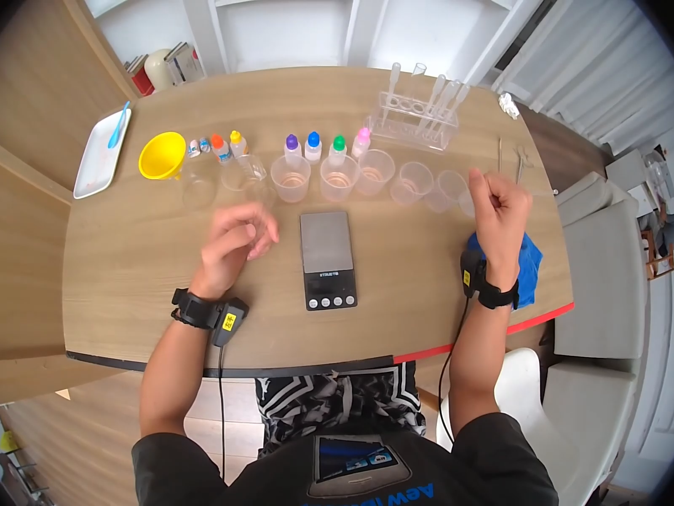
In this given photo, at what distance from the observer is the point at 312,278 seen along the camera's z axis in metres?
0.35

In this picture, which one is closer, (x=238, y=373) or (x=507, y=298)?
(x=507, y=298)

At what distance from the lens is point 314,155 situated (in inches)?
14.72

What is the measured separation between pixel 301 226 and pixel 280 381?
0.30 metres

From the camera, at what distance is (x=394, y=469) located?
0.771ft

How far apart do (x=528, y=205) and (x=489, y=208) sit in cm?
4.8

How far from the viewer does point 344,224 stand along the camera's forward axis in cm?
36.9

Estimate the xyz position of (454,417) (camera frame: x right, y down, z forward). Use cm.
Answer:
(19.3, 26.3, 32.6)

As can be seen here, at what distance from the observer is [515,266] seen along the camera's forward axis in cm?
26.4

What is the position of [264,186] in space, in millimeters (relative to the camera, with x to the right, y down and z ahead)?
(-113, -104, 387)

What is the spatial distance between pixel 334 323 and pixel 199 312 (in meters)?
0.18

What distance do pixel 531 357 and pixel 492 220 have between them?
2.548 ft

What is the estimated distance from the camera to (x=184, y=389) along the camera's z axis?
25.6cm

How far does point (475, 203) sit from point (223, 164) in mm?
378

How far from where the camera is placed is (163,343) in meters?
0.27

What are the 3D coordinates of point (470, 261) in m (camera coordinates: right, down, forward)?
(0.183, 0.011, 0.323)

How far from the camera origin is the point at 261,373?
0.34 meters

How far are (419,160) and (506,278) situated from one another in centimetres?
28.6

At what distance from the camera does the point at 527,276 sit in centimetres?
37.9
